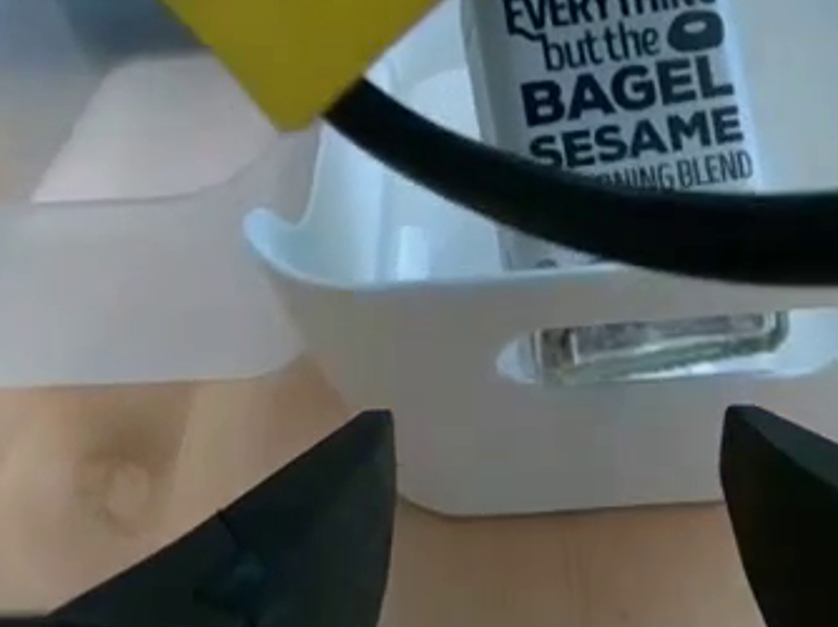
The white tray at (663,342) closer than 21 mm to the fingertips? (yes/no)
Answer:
no
